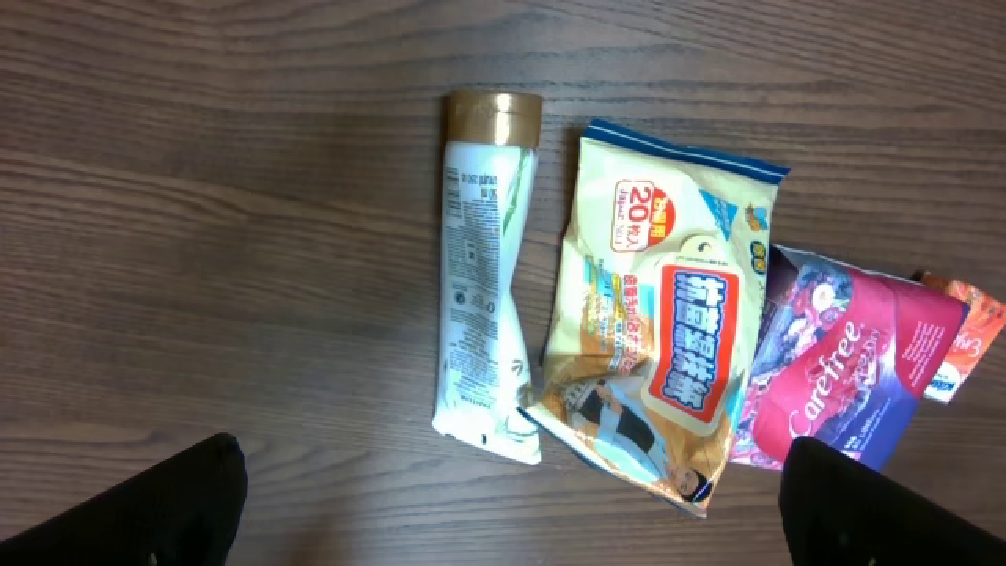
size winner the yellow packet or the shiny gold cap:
yellow packet
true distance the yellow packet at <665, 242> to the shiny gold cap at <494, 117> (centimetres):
11
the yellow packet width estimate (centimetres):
11
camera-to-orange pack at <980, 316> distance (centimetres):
32
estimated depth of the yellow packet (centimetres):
28
